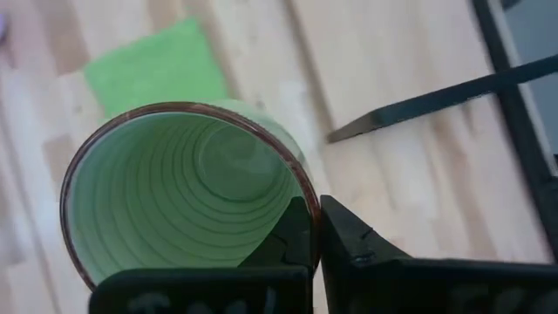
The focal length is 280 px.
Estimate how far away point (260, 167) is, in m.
0.161
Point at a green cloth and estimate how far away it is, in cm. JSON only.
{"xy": [159, 70], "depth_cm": 34.9}
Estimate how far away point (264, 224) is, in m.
0.152
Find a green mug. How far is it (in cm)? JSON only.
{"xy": [185, 179], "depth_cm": 15.3}
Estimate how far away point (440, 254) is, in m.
0.365
